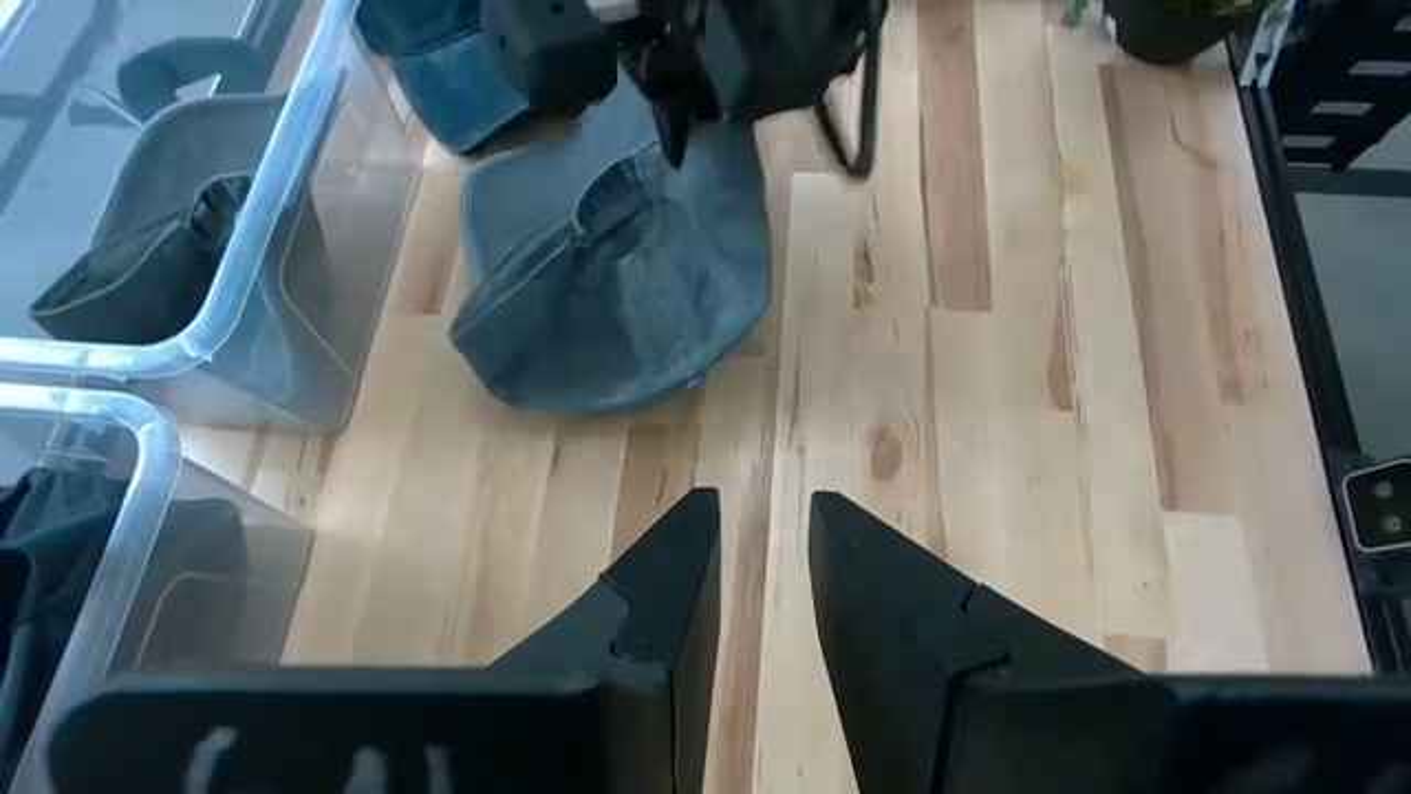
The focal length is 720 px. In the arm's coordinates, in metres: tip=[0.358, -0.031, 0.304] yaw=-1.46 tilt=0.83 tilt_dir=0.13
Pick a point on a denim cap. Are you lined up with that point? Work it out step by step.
Denim cap: at (614, 241)
Spot straight below the gripper: (748, 704)
Gap right in the picture ~ -0.073 m
Gap up in the picture ~ 0.245 m
Picture right, in the arm's axes = (cos(yaw), sin(yaw)) = (cos(-1.46), sin(-1.46)) = (0.111, -0.994)
Picture up, in the arm's axes = (-sin(yaw), cos(yaw)) = (0.994, 0.111)
Move = gap right * picture right + gap up * picture up = -0.073 * (0.111, -0.994) + 0.245 * (0.994, 0.111) = (0.235, 0.100) m
New position = tip + move = (0.358, -0.031) + (0.235, 0.100) = (0.593, 0.069) m
Distance to move = sqrt(0.235**2 + 0.100**2) = 0.255 m
Lined up (within 0.02 m)? 0.255 >= 0.02, so no
